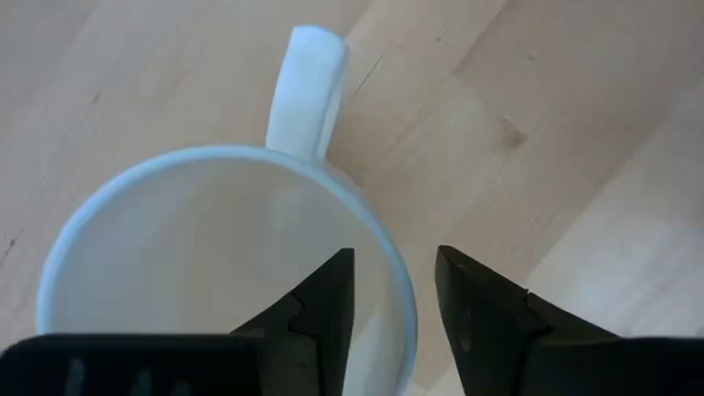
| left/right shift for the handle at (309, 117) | 2.2 centimeters to the left |
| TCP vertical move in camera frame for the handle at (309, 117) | up |
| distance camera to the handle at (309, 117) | 9.4 centimeters |
